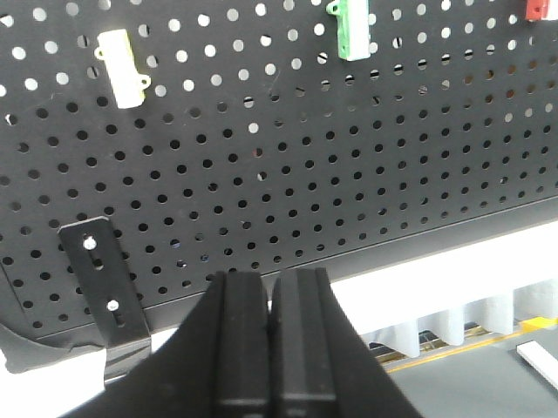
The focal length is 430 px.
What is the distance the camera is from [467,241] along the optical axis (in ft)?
1.071

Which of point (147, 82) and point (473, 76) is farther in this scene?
point (473, 76)

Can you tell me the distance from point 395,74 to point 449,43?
3.8 centimetres

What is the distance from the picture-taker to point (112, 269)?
269mm

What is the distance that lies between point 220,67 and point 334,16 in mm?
71

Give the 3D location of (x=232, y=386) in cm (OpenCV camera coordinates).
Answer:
(-0.6, 3.2, 7.1)

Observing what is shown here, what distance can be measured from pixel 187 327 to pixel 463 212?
0.919 ft

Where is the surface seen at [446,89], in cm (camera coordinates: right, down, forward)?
(11.4, -6.5, 27.7)

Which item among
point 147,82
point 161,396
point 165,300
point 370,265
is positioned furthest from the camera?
point 370,265

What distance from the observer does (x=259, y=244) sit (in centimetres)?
28.8

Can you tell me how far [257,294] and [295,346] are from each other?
0.79 inches

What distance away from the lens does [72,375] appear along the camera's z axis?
0.279 m

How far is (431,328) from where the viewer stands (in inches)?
52.04

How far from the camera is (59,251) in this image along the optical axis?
10.25 inches

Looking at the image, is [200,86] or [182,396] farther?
[200,86]

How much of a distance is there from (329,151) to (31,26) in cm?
17.7

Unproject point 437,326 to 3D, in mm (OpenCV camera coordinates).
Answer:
(504, 407, 1301)

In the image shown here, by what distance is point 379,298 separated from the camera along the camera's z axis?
0.302 meters

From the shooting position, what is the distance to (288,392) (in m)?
0.069

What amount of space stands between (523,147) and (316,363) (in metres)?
0.293

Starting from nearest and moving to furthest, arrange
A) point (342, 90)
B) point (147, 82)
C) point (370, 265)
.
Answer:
point (147, 82) → point (342, 90) → point (370, 265)

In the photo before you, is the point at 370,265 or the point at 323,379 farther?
the point at 370,265

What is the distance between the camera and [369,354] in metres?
0.078
